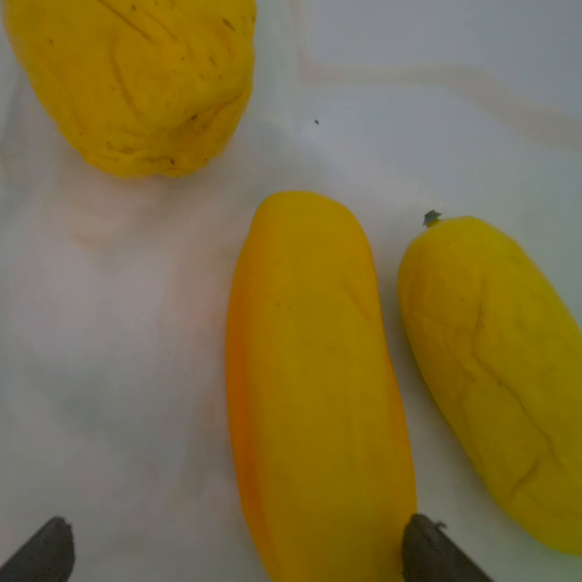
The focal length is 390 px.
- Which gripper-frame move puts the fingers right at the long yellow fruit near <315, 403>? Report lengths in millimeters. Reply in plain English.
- 22 mm right, 22 mm up and 19 mm forward from the fingertips.
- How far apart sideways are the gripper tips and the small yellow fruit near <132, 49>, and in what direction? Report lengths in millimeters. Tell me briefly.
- 24 mm left.
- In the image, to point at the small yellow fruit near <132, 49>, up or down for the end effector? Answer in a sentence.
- That's a move up.
